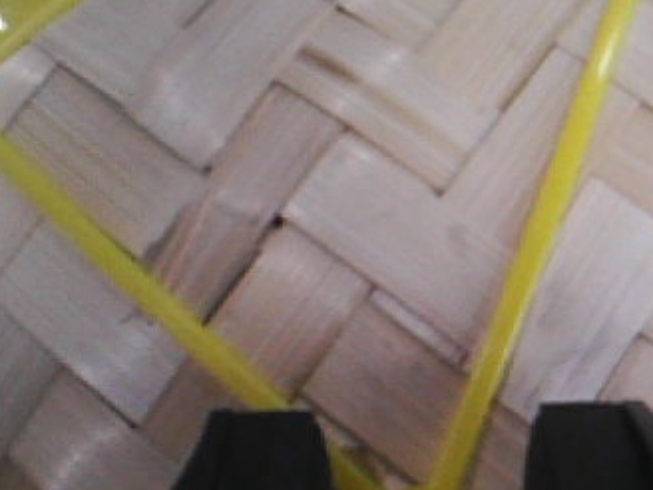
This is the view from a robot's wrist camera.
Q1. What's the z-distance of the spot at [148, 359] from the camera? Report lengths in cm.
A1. around 14.1 centimeters

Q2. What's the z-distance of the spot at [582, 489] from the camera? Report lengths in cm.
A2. around 9.7 centimeters

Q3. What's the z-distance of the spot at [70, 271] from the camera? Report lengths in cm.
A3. around 14.7 centimeters

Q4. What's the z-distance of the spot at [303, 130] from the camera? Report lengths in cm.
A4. around 14.5 centimeters

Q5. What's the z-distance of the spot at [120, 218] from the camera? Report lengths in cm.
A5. around 14.6 centimeters

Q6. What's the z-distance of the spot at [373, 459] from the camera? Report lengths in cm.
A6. around 13.1 centimeters

